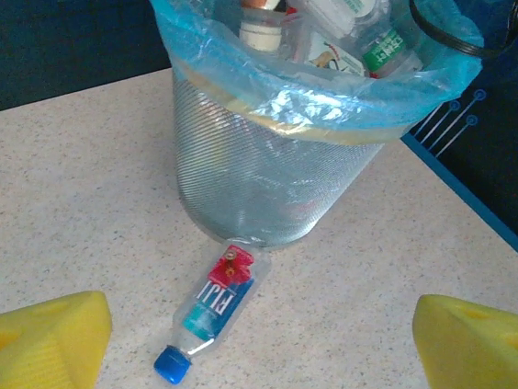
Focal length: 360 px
### Suppose a tracker confused the two and placed the white cap at (260, 37) at the blue cap at (173, 365)'s location. In the image, is its error toward the left or right?
Left.

### If fog creeps into the image from the bottom edge, which of the white cap at (260, 37) or the blue cap at (173, 365) is swallowed first?
The blue cap.

### Suppose the length of the labelled bottle at (205, 317) minus the length of the blue cap at (173, 365) came out above zero. Must something have gone wrong?
No.

### With a barrier placed midway between the white cap at (260, 37) and the blue cap at (173, 365), which side of it in the image, left or right, would the arm reach to grab the white cap at (260, 37)?
Right.

